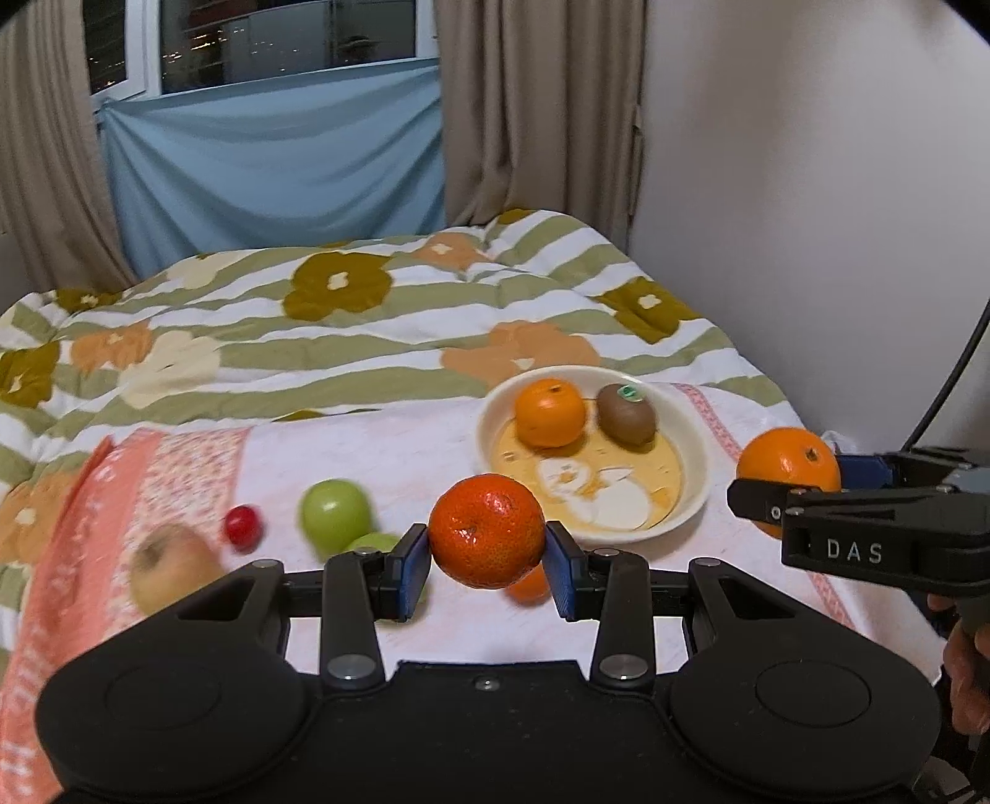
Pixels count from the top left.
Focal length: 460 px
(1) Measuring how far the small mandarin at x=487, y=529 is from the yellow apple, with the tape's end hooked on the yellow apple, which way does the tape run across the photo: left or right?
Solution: right
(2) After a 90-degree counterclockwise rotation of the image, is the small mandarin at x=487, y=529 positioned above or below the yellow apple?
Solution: above
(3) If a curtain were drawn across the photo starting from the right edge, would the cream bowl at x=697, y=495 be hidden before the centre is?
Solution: yes
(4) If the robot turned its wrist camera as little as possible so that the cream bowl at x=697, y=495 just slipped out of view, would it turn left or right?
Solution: left
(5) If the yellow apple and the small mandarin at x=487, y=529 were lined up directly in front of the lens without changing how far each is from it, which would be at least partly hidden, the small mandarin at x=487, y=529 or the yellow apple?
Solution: the yellow apple
